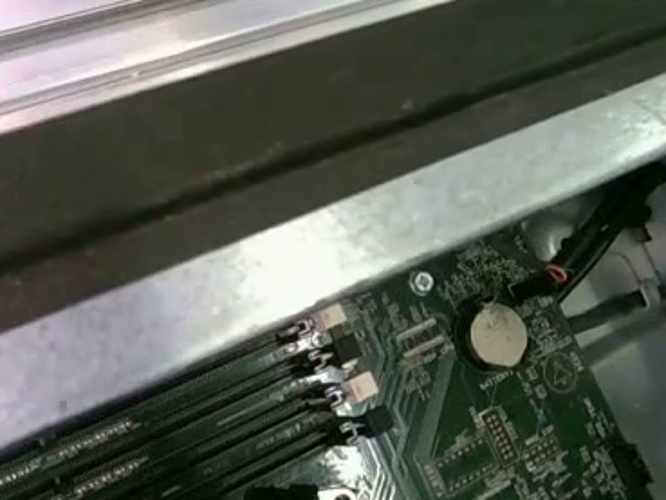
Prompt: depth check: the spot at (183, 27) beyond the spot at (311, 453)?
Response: Yes.

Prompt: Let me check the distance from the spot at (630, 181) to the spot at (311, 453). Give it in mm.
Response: 159

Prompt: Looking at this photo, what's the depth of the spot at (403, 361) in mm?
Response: 220

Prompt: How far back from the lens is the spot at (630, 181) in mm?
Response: 276

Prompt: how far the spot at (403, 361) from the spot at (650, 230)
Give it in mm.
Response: 125

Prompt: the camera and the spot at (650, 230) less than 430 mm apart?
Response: Yes.

